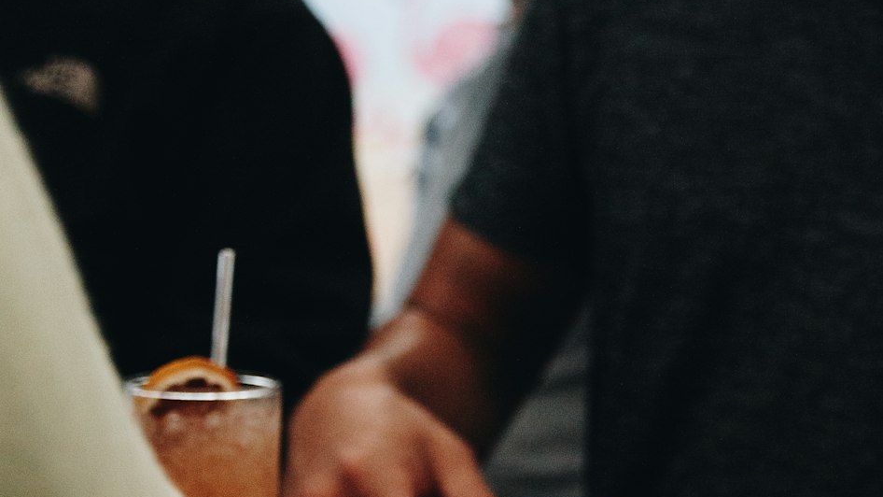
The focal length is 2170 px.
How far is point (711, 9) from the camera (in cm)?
116.9
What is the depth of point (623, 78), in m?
1.176
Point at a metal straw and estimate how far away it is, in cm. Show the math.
Pixel: (222, 307)
Endpoints: (217, 363), (227, 248)
Span in the image = √((227 - 217)² + (363 - 248)²) = 115 px
Actual span ≈ 4.9 cm
Distance from the camera = focal length × actual span / span in the image = 2170 × 4.9 / 115 = 92.5 cm
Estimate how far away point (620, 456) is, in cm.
119.0
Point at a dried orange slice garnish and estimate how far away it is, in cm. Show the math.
Pixel: (192, 376)
Endpoints: (147, 376), (238, 376)
Span in the image = 238 - 147 = 91 px
Actual span ≈ 3.8 cm
Distance from the camera = focal length × actual span / span in the image = 2170 × 3.8 / 91 = 90.6 cm
